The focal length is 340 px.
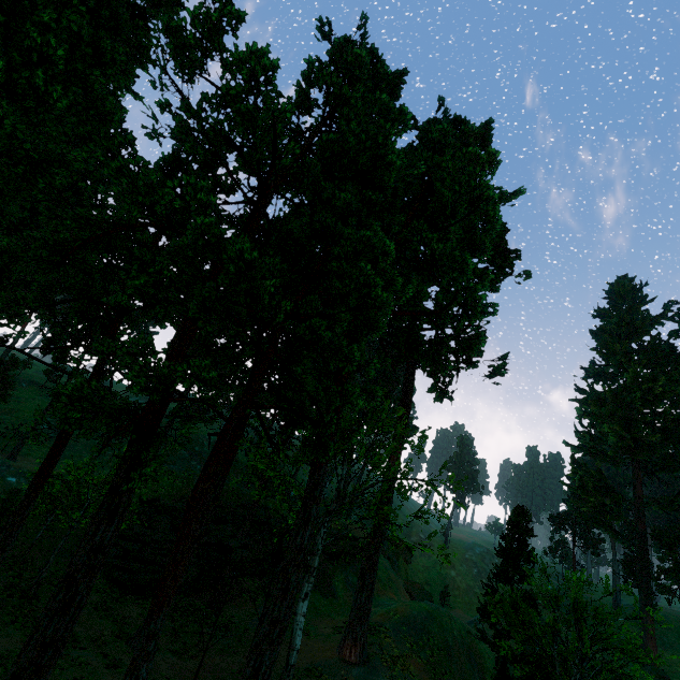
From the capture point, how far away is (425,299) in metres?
21.4

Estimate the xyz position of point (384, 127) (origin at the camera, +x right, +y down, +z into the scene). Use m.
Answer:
(1.98, -9.58, 15.45)

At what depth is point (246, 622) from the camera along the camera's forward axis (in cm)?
2689

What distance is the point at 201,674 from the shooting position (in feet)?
57.7

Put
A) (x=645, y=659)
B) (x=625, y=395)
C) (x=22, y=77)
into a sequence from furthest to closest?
(x=625, y=395) > (x=645, y=659) > (x=22, y=77)

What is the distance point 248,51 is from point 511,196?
51.9 feet

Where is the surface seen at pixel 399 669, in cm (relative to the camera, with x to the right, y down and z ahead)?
(405, 2259, 2358)

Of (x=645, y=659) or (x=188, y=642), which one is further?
(x=188, y=642)

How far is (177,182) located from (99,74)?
329 centimetres

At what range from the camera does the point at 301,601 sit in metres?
18.6

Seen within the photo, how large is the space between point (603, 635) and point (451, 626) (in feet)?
70.9

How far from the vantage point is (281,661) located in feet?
69.9

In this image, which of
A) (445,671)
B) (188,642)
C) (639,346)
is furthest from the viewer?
(639,346)

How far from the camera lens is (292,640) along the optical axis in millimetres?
17741

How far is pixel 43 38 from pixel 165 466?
107 ft

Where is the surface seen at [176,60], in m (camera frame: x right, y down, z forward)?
(-5.92, -10.14, 12.46)

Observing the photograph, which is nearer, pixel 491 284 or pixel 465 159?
pixel 465 159

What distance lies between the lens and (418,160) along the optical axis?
26061 mm

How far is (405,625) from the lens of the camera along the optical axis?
30.0 m

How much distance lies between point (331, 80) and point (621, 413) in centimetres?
6362

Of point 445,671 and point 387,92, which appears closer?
point 387,92

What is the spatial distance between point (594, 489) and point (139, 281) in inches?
2954

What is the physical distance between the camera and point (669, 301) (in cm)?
6453
